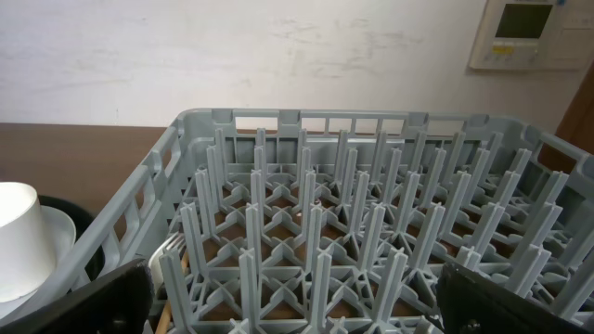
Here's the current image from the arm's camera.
### How distant is the cream-white cup at [28, 256] from the gripper fingertips?
Options: 14.4 cm | 7.5 cm | 4.0 cm | 27.4 cm
27.4 cm

